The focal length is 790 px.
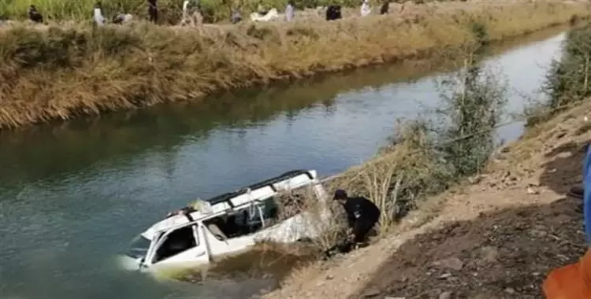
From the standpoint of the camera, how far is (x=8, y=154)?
2134cm

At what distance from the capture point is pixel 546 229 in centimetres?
820

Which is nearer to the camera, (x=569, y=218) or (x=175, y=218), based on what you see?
(x=569, y=218)

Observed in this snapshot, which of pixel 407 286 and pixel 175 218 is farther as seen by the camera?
pixel 175 218

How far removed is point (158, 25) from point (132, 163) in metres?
12.1

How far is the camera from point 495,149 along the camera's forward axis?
15289 millimetres

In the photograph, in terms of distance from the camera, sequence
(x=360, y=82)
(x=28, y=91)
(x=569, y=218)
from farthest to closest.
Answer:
(x=360, y=82)
(x=28, y=91)
(x=569, y=218)

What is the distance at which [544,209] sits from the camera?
29.8 feet

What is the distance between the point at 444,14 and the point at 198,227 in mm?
31615

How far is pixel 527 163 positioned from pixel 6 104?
17.1m

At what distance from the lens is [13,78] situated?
82.5 ft

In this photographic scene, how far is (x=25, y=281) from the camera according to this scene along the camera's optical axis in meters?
13.0

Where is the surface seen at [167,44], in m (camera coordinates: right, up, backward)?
(-4.74, 3.90, -29.17)

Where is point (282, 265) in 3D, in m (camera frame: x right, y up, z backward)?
(-0.22, -1.99, -13.46)

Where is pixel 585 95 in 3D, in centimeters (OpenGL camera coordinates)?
(711, 133, -1934)

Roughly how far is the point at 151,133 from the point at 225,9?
589 inches

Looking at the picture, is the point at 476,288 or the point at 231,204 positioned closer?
the point at 476,288

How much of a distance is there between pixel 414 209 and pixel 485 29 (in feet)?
96.1

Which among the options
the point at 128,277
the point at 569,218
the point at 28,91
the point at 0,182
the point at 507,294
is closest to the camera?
the point at 507,294

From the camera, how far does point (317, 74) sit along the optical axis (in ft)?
113

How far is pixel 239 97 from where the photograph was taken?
2964cm

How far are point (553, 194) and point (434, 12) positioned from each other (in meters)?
33.7

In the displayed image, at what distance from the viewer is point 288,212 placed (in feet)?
45.2
